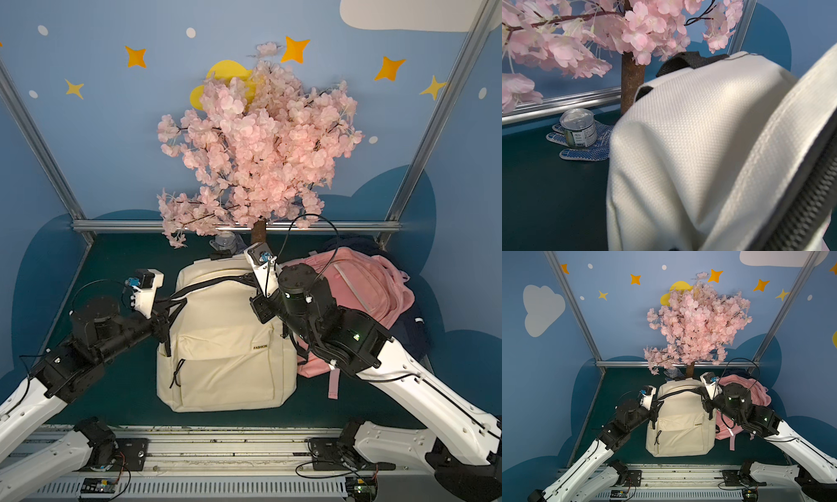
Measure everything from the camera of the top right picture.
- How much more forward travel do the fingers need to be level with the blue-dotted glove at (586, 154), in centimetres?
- roughly 33.0 centimetres
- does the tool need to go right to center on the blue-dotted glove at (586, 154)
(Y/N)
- N
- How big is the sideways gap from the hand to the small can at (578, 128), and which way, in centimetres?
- 24.5 centimetres left
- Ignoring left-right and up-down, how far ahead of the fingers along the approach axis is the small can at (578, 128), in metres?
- roughly 0.342 metres
